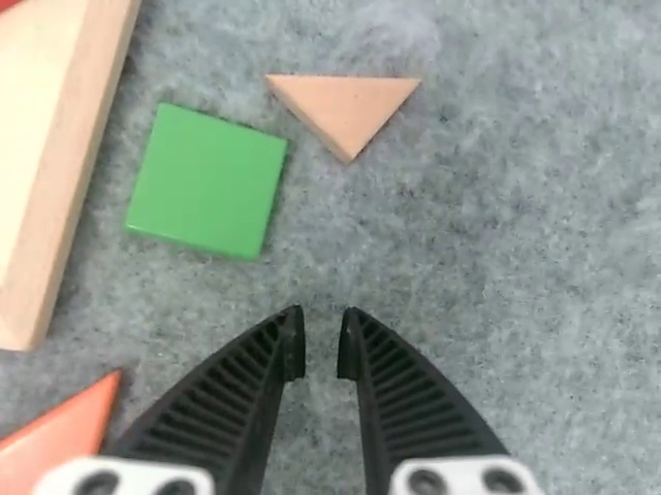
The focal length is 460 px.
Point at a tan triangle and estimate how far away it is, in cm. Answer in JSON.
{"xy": [345, 110], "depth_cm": 13.3}
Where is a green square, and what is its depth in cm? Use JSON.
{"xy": [210, 174], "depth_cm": 12.1}
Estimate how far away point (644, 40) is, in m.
0.173
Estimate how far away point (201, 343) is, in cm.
12.6
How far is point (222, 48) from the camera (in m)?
0.132
